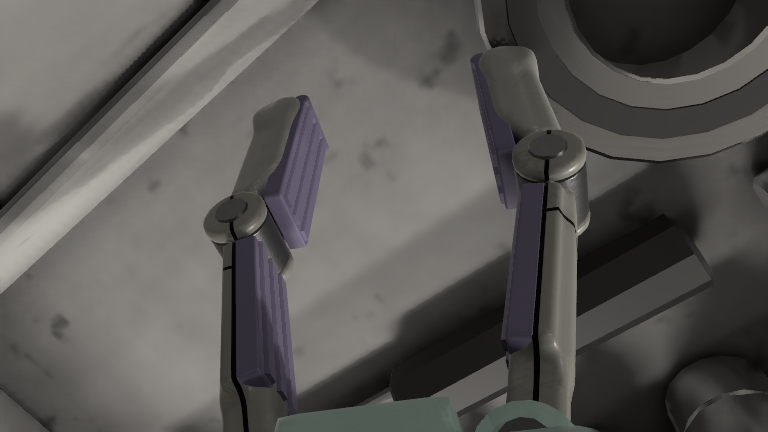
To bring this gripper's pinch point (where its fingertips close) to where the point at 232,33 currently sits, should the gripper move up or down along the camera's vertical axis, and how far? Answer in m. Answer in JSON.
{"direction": "up", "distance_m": 0.018}

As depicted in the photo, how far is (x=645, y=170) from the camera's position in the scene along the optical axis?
0.175 meters

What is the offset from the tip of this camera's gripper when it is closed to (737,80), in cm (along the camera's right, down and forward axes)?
(7.9, -1.5, 1.1)

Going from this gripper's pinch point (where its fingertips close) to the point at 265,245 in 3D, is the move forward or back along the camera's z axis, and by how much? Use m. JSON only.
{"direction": "back", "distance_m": 0.018}

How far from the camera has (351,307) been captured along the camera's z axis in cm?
20.3

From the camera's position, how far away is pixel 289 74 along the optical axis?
0.577ft

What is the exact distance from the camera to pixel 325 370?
214 mm

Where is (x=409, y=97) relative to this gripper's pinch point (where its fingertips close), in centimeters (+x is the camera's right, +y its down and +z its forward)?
(0.5, -1.8, 4.6)

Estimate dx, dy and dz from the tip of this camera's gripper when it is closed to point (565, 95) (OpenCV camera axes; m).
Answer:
(0.041, -0.013, 0.016)

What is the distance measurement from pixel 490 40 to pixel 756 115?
6.5 centimetres

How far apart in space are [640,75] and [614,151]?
0.062 ft

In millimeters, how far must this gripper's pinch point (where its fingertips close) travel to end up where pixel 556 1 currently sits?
50

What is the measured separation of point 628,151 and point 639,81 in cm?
1.7

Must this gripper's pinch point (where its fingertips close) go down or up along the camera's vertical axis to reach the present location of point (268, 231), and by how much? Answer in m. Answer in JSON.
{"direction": "down", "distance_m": 0.019}

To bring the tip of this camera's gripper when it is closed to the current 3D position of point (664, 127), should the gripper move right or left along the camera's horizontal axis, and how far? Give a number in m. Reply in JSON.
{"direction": "right", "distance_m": 0.065}

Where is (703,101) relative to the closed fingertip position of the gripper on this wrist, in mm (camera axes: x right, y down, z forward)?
(73, -11, 14)

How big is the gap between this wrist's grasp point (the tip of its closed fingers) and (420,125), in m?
0.051

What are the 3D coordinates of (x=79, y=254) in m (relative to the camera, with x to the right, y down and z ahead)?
(-0.104, 0.013, 0.207)

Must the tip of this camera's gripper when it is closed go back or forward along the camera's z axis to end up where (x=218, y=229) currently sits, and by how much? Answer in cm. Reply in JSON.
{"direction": "back", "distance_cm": 2.1}

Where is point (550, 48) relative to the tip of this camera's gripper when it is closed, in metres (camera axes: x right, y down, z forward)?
(0.037, -0.023, 0.013)
